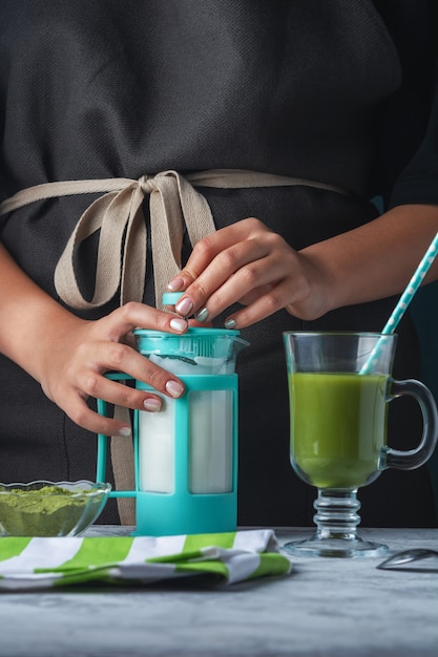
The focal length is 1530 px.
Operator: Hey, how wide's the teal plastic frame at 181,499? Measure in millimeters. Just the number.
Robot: 111
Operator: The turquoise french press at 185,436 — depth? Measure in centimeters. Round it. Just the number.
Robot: 122
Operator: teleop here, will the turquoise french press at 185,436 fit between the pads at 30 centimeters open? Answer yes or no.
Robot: Yes.
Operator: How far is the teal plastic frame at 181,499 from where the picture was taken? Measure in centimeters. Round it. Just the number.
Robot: 122
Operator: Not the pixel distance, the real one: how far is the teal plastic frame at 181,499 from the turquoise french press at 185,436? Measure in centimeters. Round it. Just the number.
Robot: 5
